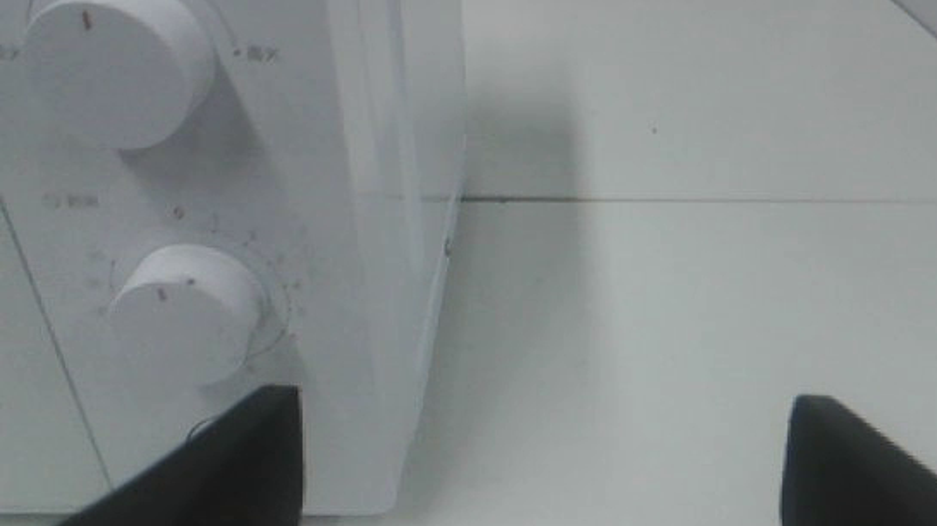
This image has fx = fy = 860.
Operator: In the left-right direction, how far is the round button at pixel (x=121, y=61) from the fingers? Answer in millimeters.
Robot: 92 millimeters to the left
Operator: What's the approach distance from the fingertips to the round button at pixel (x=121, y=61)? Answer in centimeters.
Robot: roughly 9.0 centimeters
